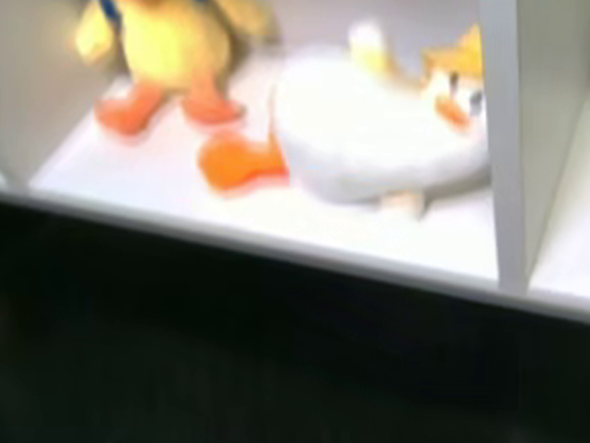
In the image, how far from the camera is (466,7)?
399 mm

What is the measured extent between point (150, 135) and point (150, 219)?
6.9 centimetres

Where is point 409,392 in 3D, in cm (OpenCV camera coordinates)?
(6.6, 9.9, 37.5)

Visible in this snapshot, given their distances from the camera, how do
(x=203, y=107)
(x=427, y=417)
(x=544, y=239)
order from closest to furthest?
(x=544, y=239) < (x=427, y=417) < (x=203, y=107)

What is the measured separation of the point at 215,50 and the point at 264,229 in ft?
0.460

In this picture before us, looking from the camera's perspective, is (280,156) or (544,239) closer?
(544,239)

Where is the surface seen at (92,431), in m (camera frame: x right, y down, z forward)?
(-0.120, 0.128, 0.421)

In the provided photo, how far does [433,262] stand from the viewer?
0.321 meters

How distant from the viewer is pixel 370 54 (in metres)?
0.323

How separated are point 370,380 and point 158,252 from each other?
0.643ft

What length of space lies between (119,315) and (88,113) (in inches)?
5.33

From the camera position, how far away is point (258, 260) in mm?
473

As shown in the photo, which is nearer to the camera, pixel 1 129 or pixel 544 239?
pixel 544 239

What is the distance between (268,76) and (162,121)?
0.073 metres

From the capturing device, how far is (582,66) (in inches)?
13.52

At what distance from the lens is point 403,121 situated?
12.09 inches

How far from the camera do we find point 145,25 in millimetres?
432

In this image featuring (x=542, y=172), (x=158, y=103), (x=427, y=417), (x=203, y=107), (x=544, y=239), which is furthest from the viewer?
(x=158, y=103)

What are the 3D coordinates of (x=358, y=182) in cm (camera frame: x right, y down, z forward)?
(3.2, -1.9, 33.2)

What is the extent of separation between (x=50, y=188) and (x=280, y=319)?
15.9 centimetres

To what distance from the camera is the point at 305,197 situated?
375 mm

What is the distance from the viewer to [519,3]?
7.87 inches

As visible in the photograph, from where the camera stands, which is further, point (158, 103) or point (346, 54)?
point (158, 103)
